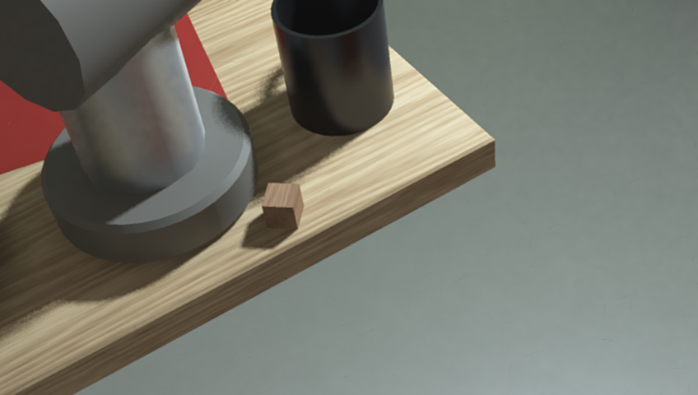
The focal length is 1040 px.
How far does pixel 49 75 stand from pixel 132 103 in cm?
5.7

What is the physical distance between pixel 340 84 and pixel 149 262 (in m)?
0.168

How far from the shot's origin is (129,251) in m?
0.641

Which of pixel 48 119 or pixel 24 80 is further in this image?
pixel 48 119

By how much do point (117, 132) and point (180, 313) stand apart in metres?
0.116

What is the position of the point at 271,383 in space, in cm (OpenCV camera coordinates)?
(-12.6, 30.2, 168.5)

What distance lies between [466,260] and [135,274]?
121.8 cm

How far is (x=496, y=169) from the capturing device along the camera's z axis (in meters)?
1.962

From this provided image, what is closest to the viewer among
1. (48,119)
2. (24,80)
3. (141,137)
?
(24,80)

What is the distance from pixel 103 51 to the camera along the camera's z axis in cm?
53.8

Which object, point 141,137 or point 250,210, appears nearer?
point 141,137

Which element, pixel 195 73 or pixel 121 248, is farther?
pixel 195 73

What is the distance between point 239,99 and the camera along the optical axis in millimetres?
754

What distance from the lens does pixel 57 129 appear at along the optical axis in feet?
2.473

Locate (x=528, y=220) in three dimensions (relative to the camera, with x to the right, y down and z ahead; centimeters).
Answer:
(32.2, 4.1, 186.5)

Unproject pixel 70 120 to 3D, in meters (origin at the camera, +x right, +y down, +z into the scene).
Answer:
(-0.165, -0.045, 0.615)

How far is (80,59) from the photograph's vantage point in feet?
1.720

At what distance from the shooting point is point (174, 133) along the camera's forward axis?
630 mm

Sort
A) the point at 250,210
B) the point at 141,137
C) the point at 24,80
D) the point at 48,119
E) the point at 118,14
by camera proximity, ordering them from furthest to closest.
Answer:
the point at 48,119
the point at 250,210
the point at 141,137
the point at 24,80
the point at 118,14

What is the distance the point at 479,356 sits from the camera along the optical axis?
1675mm

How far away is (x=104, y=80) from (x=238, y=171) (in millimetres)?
119

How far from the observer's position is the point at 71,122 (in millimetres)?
616

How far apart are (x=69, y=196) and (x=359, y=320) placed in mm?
1137
